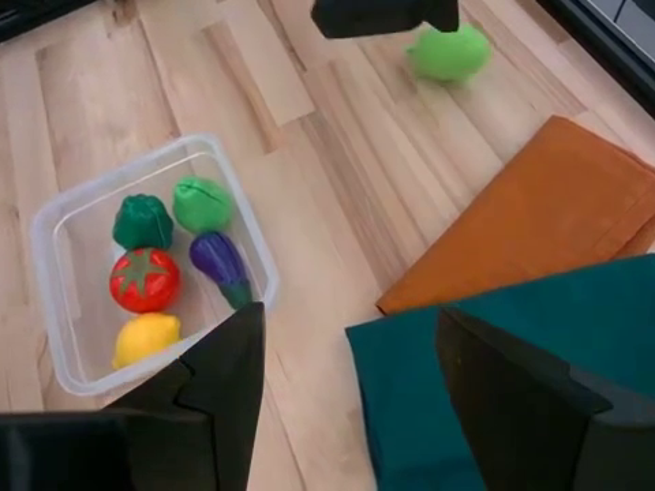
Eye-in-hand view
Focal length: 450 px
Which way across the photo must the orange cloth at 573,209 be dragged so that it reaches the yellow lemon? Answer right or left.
Left

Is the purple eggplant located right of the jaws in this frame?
No

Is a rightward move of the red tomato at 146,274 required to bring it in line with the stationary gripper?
Yes

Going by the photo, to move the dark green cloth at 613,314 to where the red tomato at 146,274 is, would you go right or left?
Left

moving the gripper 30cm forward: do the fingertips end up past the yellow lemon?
Yes

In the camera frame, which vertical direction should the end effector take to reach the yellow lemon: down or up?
Down

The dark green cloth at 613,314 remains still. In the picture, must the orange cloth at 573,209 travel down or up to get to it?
Down

